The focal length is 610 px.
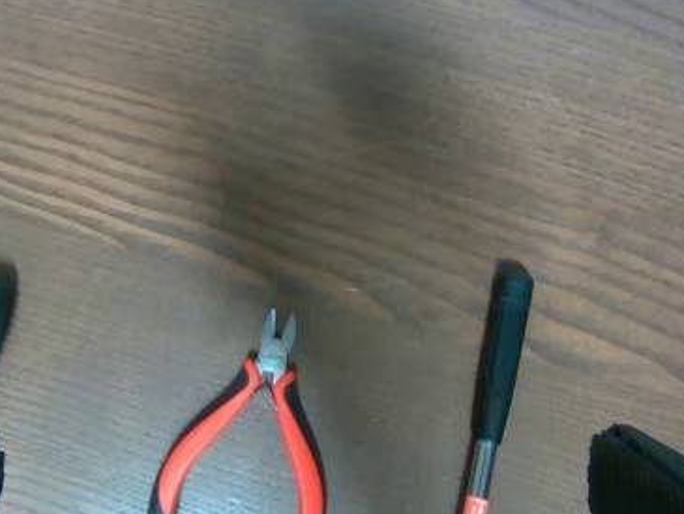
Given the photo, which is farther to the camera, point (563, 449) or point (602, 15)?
point (602, 15)

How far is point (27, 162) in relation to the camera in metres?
0.291

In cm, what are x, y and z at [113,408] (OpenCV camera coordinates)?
(-10.5, 6.9, 27.2)

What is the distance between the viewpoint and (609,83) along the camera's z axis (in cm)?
34.2

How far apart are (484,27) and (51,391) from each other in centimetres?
29.2

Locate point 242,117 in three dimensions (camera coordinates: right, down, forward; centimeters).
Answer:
(-5.2, -7.2, 31.1)

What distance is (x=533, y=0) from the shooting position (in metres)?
0.348

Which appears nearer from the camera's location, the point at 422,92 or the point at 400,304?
the point at 400,304

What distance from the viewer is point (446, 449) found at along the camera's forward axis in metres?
0.288

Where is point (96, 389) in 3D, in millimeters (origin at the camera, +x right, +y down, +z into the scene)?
(-113, 61, 273)

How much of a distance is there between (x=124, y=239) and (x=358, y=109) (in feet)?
0.449

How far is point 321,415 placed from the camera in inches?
11.17

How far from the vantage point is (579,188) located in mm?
326

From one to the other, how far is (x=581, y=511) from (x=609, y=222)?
142 mm

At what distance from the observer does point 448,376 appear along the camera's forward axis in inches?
11.63

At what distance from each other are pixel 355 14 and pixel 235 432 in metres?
0.228

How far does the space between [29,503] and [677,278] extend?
32.8cm

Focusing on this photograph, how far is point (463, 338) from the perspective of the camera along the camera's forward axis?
30.0 centimetres

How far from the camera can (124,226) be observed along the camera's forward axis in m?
0.290

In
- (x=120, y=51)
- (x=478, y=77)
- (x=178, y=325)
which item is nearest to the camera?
(x=178, y=325)

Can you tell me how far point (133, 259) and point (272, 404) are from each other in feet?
0.313

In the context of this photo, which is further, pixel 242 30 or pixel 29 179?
pixel 242 30

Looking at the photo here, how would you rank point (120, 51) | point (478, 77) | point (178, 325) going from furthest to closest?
point (478, 77), point (120, 51), point (178, 325)
